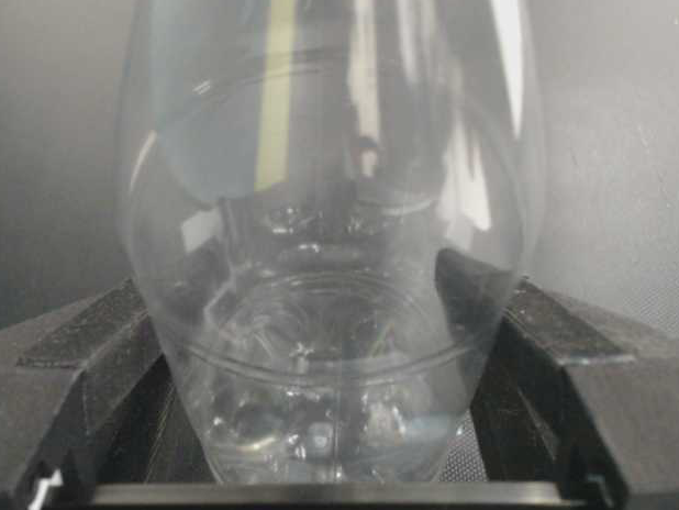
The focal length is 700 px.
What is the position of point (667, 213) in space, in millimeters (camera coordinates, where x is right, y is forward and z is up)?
(87, 187, 11)

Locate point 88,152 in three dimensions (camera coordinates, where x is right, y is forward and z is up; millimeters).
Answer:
(-68, 189, 28)

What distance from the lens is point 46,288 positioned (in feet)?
0.55

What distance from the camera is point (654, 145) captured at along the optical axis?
0.649ft

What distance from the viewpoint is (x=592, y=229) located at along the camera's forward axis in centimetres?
18.4

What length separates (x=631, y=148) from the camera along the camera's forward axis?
0.646 ft

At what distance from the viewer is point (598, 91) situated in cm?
20.7

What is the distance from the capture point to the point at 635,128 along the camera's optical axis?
0.20 metres

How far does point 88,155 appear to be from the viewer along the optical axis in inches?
7.43

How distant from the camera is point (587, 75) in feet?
0.69

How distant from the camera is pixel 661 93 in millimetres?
207
